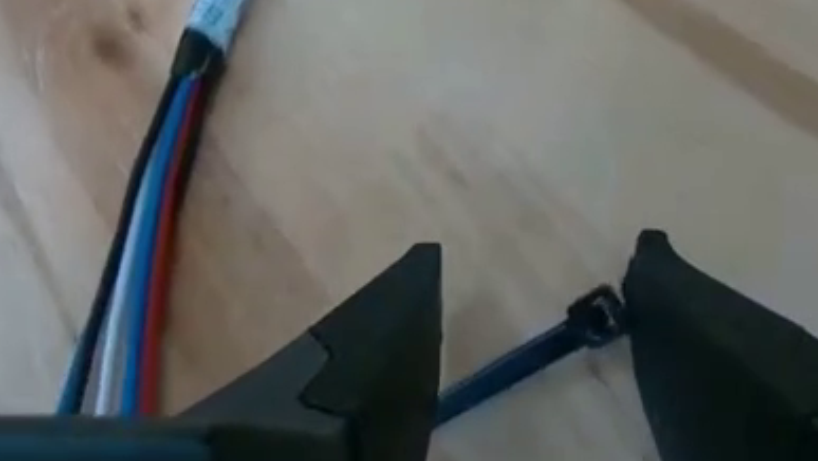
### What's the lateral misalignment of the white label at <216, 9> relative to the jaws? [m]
Left by 0.065 meters

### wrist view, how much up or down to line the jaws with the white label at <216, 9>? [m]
Up by 0.035 meters

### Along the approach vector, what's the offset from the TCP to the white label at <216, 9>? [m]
Approximately 0.049 meters

